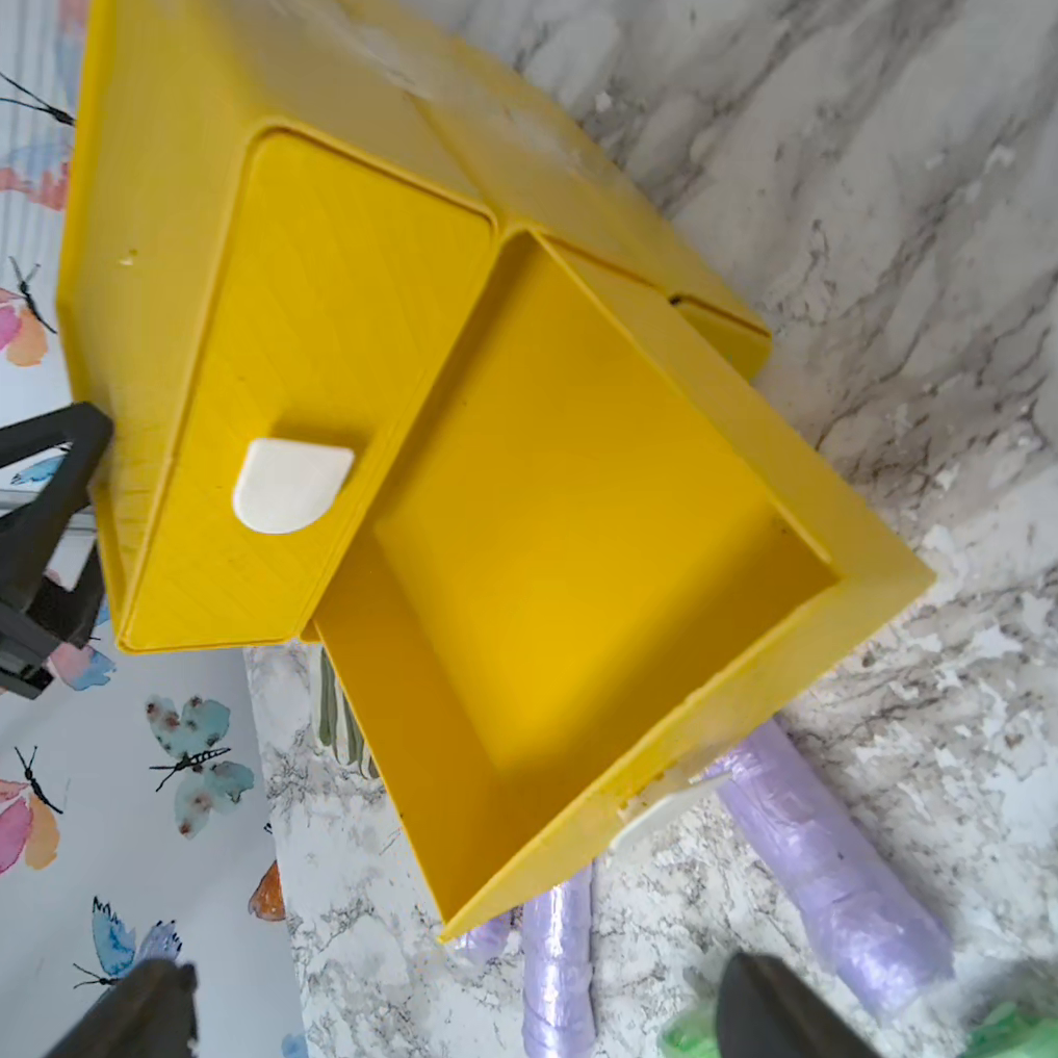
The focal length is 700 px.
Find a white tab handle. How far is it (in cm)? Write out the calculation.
Location: (294, 483)
Opposite edges: (237, 481), (336, 495)
Size in the image = sqrt((336 - 237)**2 + (495 - 481)**2) = 100 px
True size ~ 3.3 cm
Distance = focal length * true size / size in the image = 700 * 3.3 / 100 = 23.1 cm
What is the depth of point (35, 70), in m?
0.418
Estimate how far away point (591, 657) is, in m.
0.276
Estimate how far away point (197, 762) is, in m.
0.779
